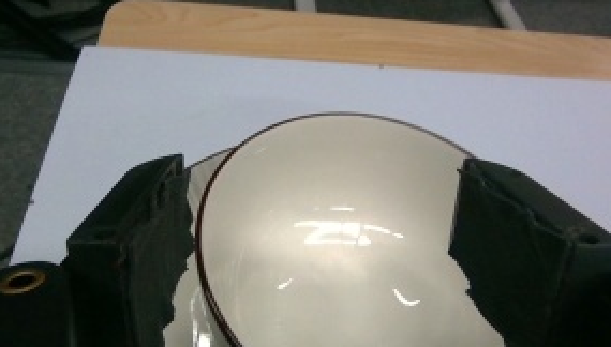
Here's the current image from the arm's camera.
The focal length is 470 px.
How far is the spot at pixel column 198, row 136 away from the white bowl located at column 361, row 273 (centimeters)? Leave out the unit.
Answer: 11.7
Please determine how far apart the spot at pixel column 367, row 144 and the spot at pixel column 228, row 161 are. I need it in centimeters. Leave out the unit.
Answer: 6.0
Taking the spot at pixel column 262, row 146 as the closer one, how much farther is the spot at pixel column 333, row 266 (centimeters)? Leave out the unit.
Answer: 3.7
I want to know how far the spot at pixel column 262, row 146 is from the spot at pixel column 526, row 309. I need it in centimeters. Leave out the unit.
Answer: 10.8
